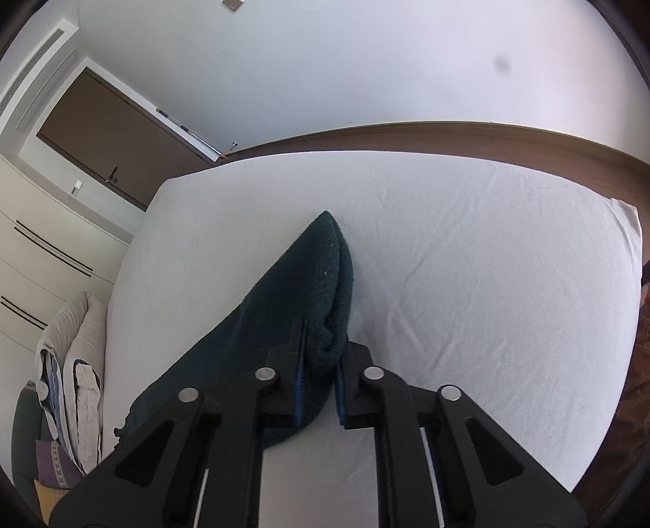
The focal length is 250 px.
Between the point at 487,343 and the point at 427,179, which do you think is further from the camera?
the point at 427,179

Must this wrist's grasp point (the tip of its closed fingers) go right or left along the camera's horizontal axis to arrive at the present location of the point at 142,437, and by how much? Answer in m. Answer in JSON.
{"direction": "left", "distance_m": 0.052}

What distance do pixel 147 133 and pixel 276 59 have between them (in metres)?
1.970

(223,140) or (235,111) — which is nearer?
(235,111)

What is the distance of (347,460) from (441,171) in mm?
245

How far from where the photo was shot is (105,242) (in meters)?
1.722

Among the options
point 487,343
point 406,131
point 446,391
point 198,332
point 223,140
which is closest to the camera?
point 446,391

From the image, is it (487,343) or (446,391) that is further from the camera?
(487,343)

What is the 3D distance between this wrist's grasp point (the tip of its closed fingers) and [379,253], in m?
0.093

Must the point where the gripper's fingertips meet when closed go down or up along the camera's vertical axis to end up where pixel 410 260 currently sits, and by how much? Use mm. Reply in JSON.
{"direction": "up", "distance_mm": 37}

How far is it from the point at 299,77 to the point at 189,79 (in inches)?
39.19

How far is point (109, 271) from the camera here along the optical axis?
5.789 ft

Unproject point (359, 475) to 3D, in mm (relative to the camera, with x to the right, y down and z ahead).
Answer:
(29, 145, 122)

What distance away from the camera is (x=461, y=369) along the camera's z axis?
4.98 inches

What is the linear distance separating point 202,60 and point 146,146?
146.5 centimetres

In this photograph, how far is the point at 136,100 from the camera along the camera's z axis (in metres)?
1.798

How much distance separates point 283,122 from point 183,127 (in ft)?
5.015

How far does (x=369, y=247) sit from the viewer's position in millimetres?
203

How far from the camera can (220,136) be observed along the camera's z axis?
215.9 cm

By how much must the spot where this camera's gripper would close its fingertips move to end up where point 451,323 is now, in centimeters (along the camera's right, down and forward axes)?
(8.6, 0.4, 1.4)

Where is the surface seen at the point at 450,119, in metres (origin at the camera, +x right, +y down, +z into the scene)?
(0.654, -0.700, 0.964)

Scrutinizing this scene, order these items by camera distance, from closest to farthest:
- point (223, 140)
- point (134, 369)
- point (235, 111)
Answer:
point (134, 369) < point (235, 111) < point (223, 140)

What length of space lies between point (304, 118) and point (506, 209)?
1.638 meters

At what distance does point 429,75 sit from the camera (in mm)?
786

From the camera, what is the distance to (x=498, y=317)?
4.93 inches

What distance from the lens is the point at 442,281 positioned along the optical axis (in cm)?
15.9

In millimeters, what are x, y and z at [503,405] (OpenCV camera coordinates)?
(110, 85, 99)
